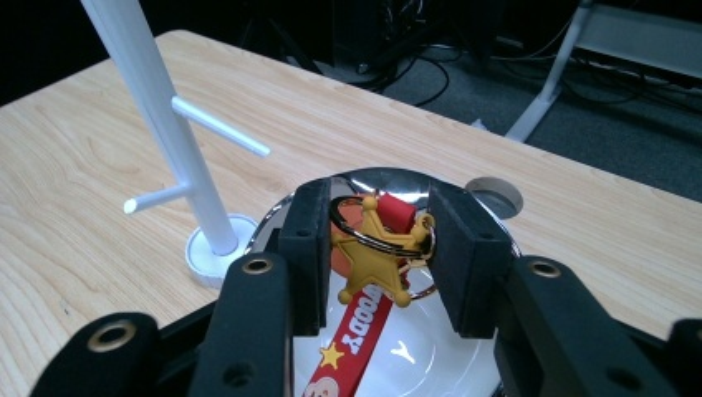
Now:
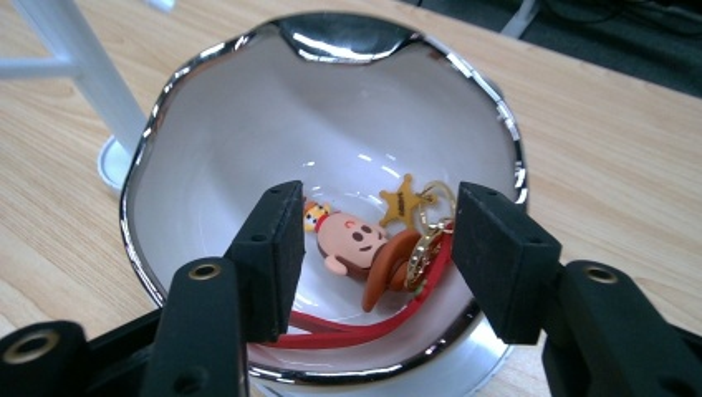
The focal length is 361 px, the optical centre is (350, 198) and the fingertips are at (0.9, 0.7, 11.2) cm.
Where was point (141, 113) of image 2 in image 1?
[225, 213]
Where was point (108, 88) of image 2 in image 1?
[207, 199]
